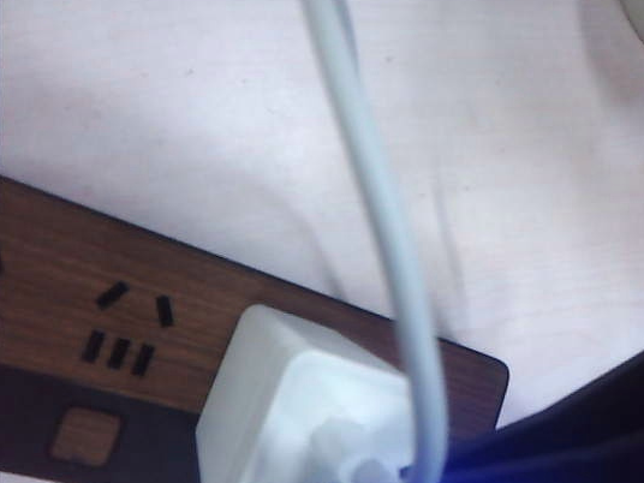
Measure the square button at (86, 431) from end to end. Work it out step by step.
Actual size ≈ 1.4 cm
Endpoints: (78, 463), (93, 411)
Size in the image = √((93 − 78)² + (463 − 411)²) = 54 px
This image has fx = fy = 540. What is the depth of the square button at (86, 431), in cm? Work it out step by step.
Depth = focal length × actual size ÷ size in the image = 540 × 1.4 ÷ 54 = 14.0 cm
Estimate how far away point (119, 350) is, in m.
0.139
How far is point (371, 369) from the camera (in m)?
0.103
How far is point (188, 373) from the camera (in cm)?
14.6
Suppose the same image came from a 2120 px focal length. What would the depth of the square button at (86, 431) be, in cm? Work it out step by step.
Depth = focal length × actual size ÷ size in the image = 2120 × 1.4 ÷ 54 = 55.0 cm
